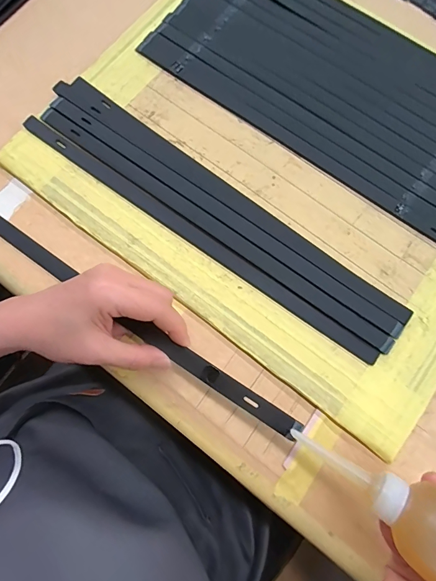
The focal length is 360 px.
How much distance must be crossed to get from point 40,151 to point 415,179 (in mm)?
383

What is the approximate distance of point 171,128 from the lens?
37.3 centimetres

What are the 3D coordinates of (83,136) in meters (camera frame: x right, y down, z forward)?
(-0.136, -0.156, 0.360)

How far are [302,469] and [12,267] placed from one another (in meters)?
0.320

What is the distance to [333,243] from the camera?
13.73 inches

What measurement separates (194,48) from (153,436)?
0.447 m

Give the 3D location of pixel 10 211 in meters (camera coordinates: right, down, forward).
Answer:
(-0.205, -0.078, 0.350)

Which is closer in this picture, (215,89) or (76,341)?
(76,341)

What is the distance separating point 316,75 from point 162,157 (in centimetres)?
20.5

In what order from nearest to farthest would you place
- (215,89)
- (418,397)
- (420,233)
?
(418,397) < (420,233) < (215,89)

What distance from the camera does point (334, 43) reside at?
1.339ft

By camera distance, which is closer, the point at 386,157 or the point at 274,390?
the point at 274,390

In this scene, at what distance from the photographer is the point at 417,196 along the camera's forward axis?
360mm

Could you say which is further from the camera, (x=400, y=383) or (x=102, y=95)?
(x=102, y=95)

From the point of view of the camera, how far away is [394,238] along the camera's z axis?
351mm

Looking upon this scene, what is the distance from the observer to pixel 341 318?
1.080 feet

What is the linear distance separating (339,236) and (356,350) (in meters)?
0.111

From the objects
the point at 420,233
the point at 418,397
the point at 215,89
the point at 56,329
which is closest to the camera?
the point at 56,329

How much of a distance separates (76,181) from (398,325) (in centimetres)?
33.6

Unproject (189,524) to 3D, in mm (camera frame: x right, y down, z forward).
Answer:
(-31, 251, 381)

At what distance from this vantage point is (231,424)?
1.025 ft

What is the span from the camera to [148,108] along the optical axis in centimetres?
37.8

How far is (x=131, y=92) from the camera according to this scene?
1.249 feet
